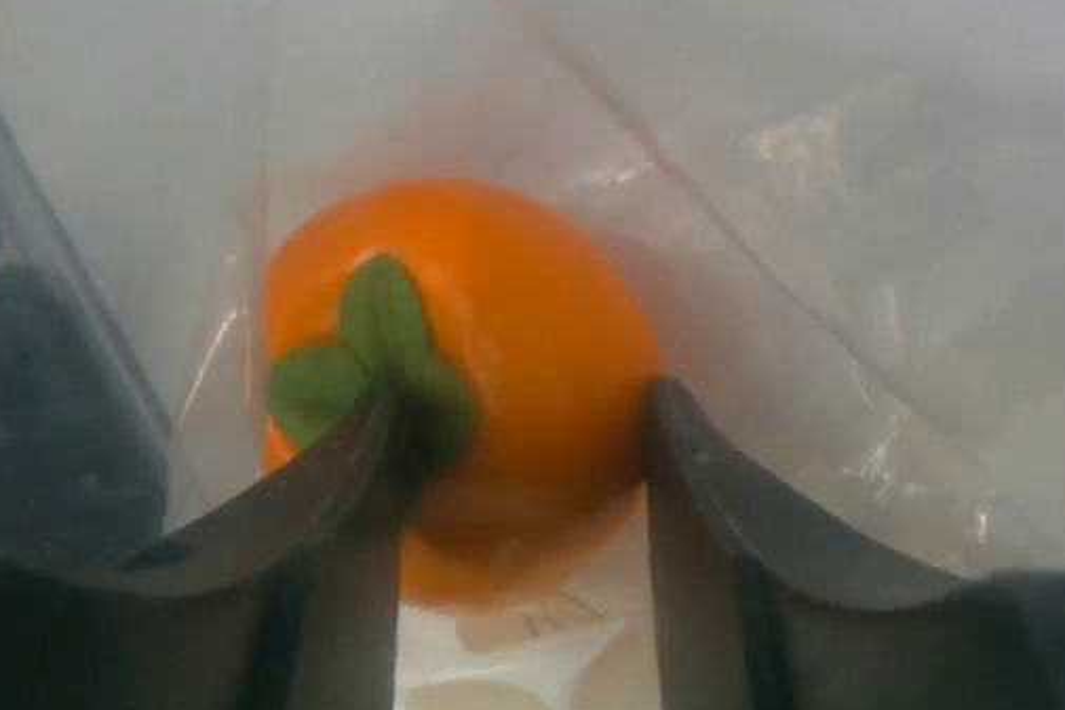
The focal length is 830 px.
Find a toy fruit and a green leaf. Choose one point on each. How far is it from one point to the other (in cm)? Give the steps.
Toy fruit: at (456, 285), depth: about 12.5 cm
Green leaf: at (315, 384), depth: about 13.0 cm
Offset in the image plane: about 2.8 cm
Depth offset = 13.0 - 12.5 = 0.5 cm
Distance = sqrt(offset in the image plane^2 + depth offset^2) = sqrt(2.8^2 + 0.5^2) = 2.8 cm
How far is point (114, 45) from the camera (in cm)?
28.4
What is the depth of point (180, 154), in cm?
26.3
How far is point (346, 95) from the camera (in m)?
0.227
